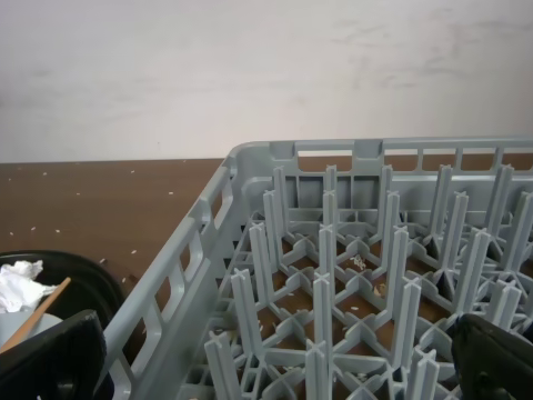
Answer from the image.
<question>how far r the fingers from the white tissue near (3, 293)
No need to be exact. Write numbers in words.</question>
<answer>Three hundred sixty-seven millimetres.</answer>
